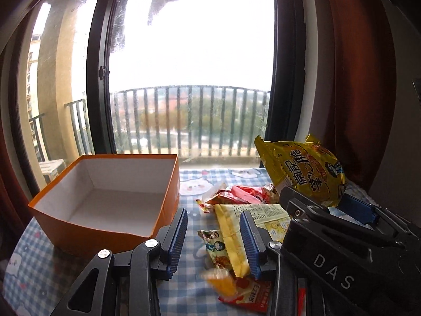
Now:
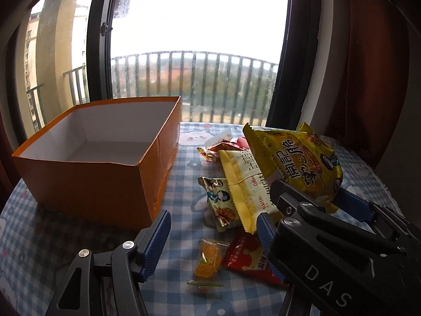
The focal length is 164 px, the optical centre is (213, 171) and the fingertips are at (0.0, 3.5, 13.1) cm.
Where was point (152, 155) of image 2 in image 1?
[160, 222]
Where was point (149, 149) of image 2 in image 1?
[157, 220]
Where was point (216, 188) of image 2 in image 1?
[213, 240]
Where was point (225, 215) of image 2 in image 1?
[222, 262]
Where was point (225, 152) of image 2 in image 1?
[219, 206]
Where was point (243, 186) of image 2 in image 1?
[234, 238]
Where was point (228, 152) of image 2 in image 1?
[222, 206]
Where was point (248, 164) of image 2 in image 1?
[238, 218]
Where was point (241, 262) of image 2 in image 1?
[235, 298]
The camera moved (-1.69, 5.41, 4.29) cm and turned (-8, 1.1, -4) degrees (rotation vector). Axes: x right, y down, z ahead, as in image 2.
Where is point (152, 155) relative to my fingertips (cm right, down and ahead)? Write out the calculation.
Same point in image 1: (160, 222)
Lens distortion: too large to triangulate
Estimated depth ~ 16.0 cm
Right of the camera ~ -6.3 cm
Down from the camera ~ -1.6 cm
Offset = (right, down, depth) - fingertips = (-6.3, -1.6, 16.0) - (0.0, 3.5, 13.1) = (-6.3, -5.1, 2.9) cm
Would the fingertips close on that exact spot? no
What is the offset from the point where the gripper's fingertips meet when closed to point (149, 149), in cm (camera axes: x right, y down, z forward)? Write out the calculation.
Same point in image 1: (157, 220)
Lens distortion: too large to triangulate
Estimated depth ~ 14.8 cm
Right of the camera ~ -6.1 cm
Down from the camera ~ -2.1 cm
Offset = (right, down, depth) - fingertips = (-6.1, -2.1, 14.8) - (0.0, 3.5, 13.1) = (-6.1, -5.6, 1.7) cm
Would the fingertips close on that exact spot? no
